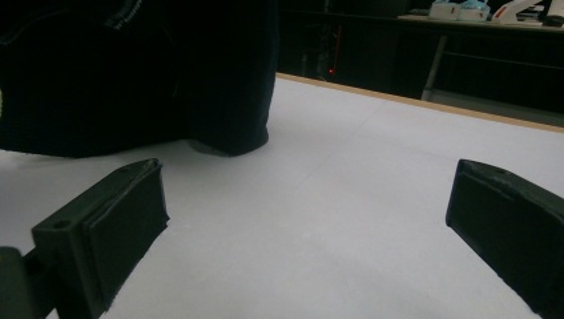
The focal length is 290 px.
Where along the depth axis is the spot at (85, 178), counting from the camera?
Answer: Maybe 24.5 centimetres.
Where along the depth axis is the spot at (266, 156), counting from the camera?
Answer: Maybe 28.7 centimetres.
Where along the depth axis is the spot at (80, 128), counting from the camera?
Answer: Maybe 26.0 centimetres.
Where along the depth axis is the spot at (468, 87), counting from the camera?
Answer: Maybe 147.2 centimetres.
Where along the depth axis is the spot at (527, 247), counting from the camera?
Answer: Maybe 6.8 centimetres.
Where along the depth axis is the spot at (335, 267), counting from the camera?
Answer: Maybe 17.3 centimetres.
